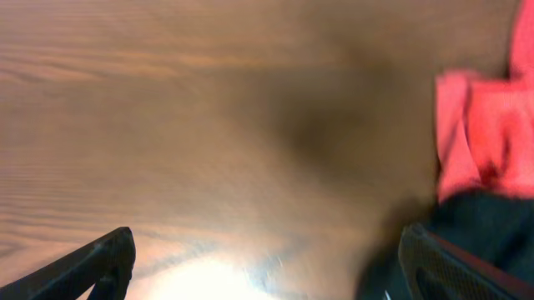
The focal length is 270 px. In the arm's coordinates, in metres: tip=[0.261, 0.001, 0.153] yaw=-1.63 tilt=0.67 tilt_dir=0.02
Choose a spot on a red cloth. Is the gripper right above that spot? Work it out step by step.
Red cloth: at (485, 117)
Going straight down, the gripper lands at: (276, 227)
Offset right in the image ≈ 0.200 m
Offset up in the image ≈ 0.103 m
Image right, in the arm's axes = (cos(yaw), sin(yaw)) = (cos(-1.63), sin(-1.63)) = (-0.059, -0.998)
Image up, in the arm's axes = (-sin(yaw), cos(yaw)) = (0.998, -0.059)
Move = offset right × image right + offset up × image up = 0.200 × (-0.059, -0.998) + 0.103 × (0.998, -0.059) = (0.091, -0.206) m
New position = tip + move = (0.261, 0.001) + (0.091, -0.206) = (0.352, -0.205) m
Distance to move = √(0.091² + (-0.206)²) = 0.225 m
Lined up (within 0.02 m)? 0.225 ≥ 0.02, so no
